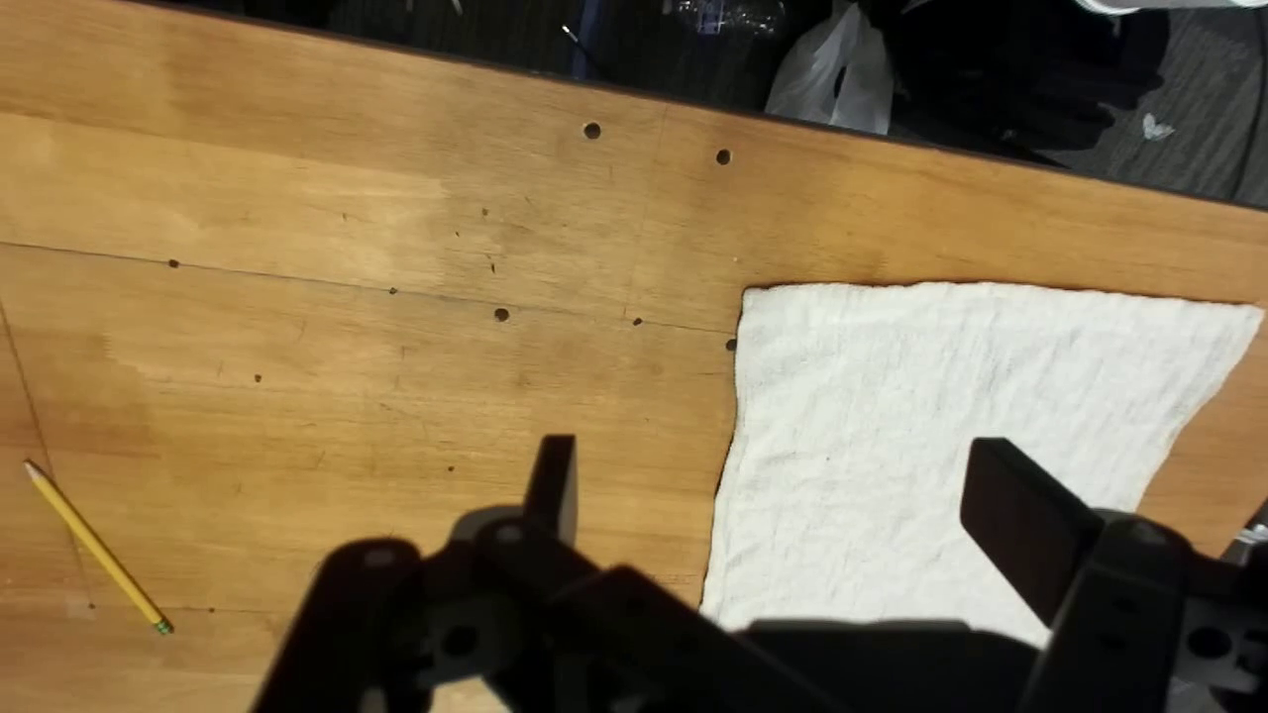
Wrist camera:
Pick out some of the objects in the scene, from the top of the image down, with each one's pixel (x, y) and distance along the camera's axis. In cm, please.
- white plastic bag: [838, 73], 112.3 cm
- white cloth: [860, 411], 55.5 cm
- yellow pencil: [78, 526], 54.7 cm

